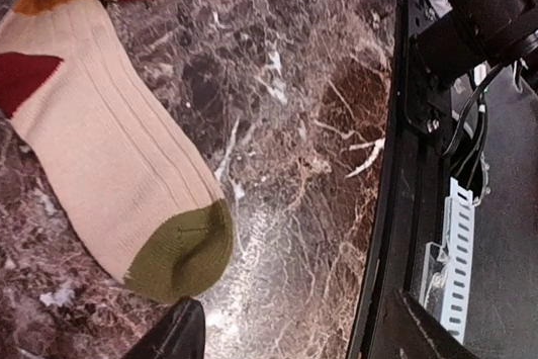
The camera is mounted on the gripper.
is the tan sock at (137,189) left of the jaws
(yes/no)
Yes.
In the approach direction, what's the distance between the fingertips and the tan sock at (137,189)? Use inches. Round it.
3 inches along the approach axis.
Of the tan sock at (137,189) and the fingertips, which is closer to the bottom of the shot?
The fingertips are nearer the bottom of the shot than the tan sock at (137,189).
